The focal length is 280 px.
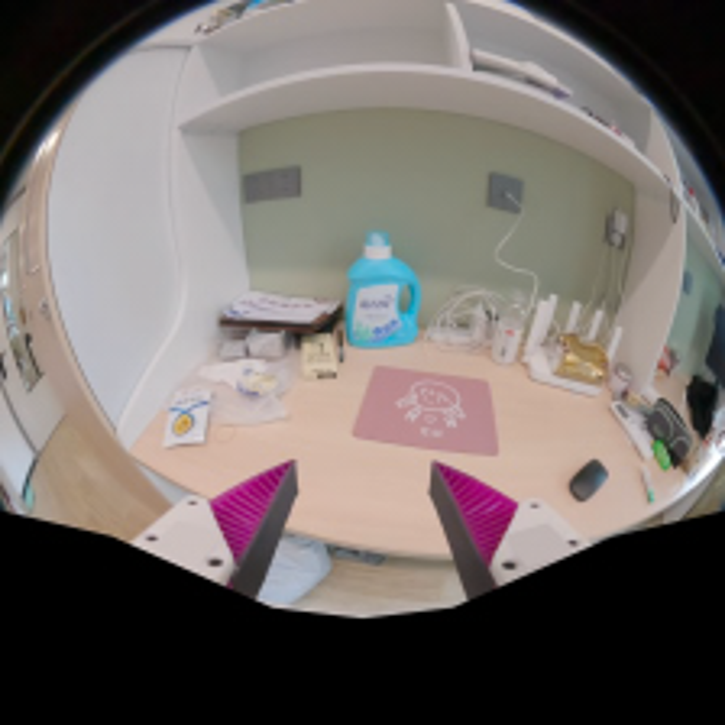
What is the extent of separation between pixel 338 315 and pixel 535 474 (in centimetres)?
61.0

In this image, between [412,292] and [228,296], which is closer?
[412,292]

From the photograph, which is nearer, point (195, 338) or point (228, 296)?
point (195, 338)

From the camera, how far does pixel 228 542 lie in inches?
3.01

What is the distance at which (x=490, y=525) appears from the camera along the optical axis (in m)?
0.088

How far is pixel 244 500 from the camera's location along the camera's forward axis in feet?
0.351

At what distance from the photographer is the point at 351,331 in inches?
27.00

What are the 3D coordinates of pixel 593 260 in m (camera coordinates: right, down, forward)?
(0.650, -0.284, 0.549)

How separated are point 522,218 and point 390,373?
1.697ft

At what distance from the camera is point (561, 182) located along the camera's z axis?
0.465 m

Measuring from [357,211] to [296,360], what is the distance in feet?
1.312

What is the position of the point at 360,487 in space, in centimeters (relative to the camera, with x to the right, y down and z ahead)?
(-0.3, 18.7, 39.4)

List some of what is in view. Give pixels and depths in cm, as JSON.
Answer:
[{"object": "cluttered desk", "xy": [325, 470], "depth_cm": 41.8}]

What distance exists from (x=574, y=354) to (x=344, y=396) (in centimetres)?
54.3

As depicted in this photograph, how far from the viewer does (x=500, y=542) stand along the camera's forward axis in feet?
0.246

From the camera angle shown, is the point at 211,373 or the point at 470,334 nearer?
the point at 211,373

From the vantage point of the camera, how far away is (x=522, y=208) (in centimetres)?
54.2

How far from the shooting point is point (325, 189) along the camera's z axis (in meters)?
0.620
